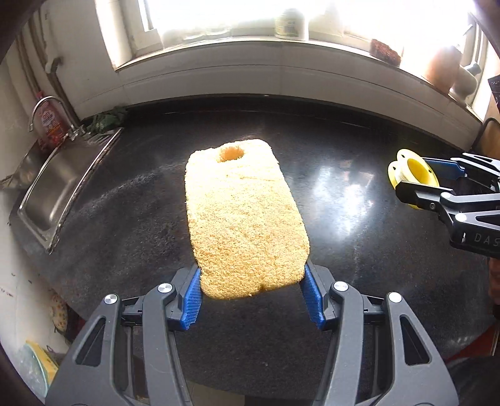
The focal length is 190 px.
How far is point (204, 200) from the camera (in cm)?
11.2
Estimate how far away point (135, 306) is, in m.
0.066
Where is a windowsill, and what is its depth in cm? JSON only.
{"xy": [260, 38], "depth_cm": 29.4}
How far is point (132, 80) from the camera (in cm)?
37.5
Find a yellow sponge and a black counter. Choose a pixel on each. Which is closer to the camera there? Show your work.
Yellow sponge: at (244, 215), depth: about 10.7 cm
Black counter: at (359, 200), depth: about 27.3 cm
Depths: 10.7 < 27.3
Answer: yellow sponge
